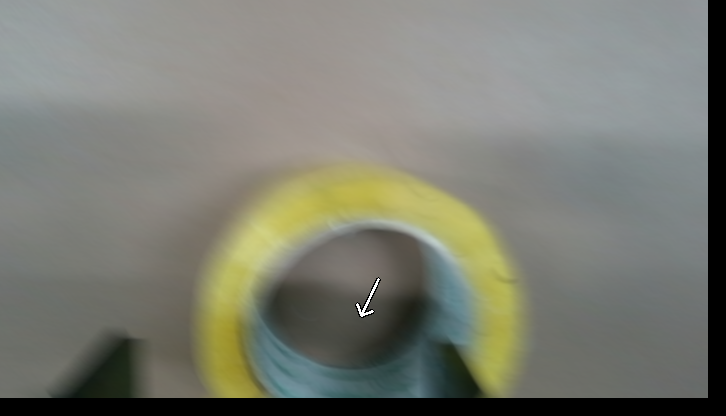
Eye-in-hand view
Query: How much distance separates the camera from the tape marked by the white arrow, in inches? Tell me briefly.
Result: The tape marked by the white arrow is at a depth of 8.4 inches.
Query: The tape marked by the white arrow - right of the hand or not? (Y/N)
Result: Y
